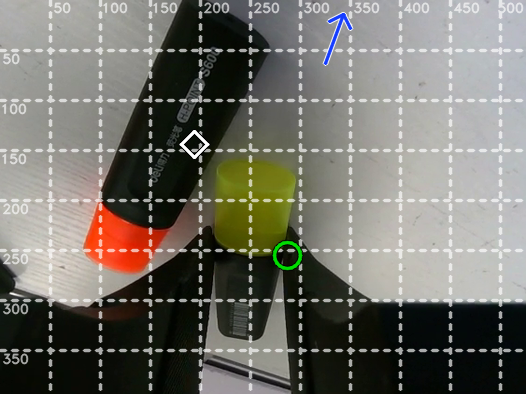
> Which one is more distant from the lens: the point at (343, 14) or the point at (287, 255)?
From the camera's viewpoint, the farther of the point at (343, 14) and the point at (287, 255) is the point at (287, 255).
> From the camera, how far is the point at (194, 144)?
From the viewpoint of this photo, the point at (194, 144) is 0.106 m away.
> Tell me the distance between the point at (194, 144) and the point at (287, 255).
The estimated distance from the point at (287, 255) to the point at (194, 144) is 0.046 m.
